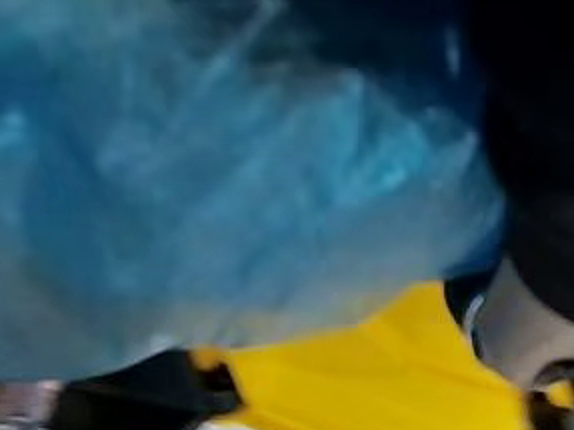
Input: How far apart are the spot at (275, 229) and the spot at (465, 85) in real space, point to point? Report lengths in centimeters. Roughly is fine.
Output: Somewhere around 4 centimeters.
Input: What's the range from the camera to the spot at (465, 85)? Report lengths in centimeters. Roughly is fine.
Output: 9 centimeters from the camera.
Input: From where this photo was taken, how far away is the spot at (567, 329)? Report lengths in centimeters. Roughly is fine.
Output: Looks like 9 centimeters.
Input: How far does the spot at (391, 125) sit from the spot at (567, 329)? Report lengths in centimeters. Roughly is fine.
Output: Roughly 4 centimeters in a straight line.
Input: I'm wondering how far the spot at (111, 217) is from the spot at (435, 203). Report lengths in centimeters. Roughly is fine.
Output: They're about 5 centimeters apart.
